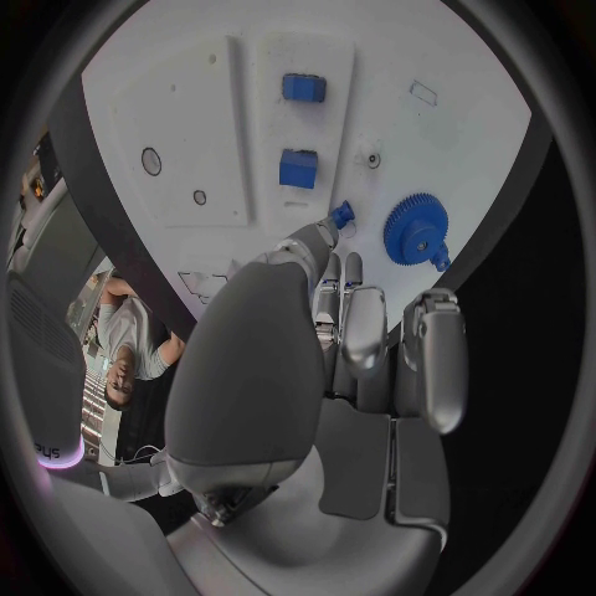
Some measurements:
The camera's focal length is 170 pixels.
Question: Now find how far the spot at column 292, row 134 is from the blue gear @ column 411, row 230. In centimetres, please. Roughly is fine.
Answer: 10 centimetres

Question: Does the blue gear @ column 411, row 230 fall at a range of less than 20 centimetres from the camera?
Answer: yes

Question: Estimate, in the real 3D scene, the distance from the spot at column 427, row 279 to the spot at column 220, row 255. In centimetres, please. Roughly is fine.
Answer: 25 centimetres

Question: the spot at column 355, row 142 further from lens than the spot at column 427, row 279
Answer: no

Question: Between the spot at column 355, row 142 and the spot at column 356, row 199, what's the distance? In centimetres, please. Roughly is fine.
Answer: 4 centimetres

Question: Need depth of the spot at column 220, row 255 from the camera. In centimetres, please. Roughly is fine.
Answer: 17 centimetres

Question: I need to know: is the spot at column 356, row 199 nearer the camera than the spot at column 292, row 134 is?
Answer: no

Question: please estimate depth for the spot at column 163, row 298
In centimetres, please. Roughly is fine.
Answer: 26 centimetres

